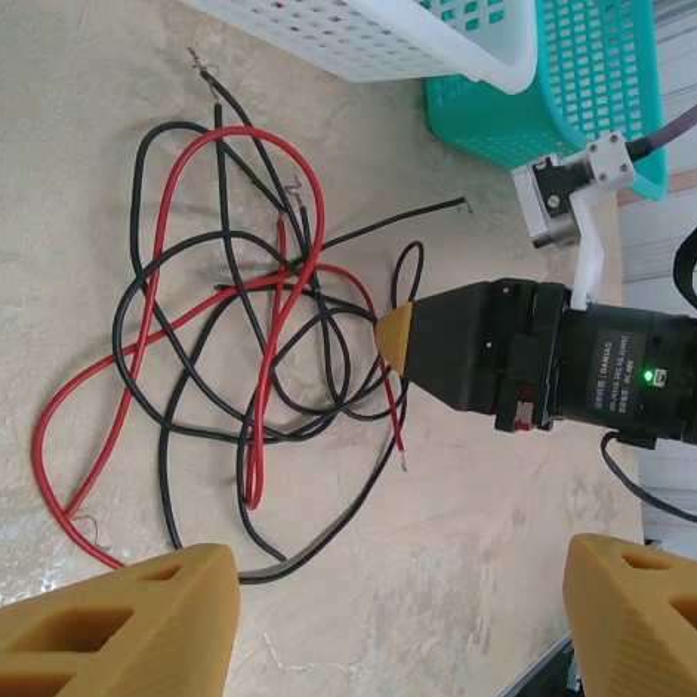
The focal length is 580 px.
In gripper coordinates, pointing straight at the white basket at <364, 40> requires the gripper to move up.
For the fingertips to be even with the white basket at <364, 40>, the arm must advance 24 centimetres.
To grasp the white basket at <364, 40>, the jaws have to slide left.
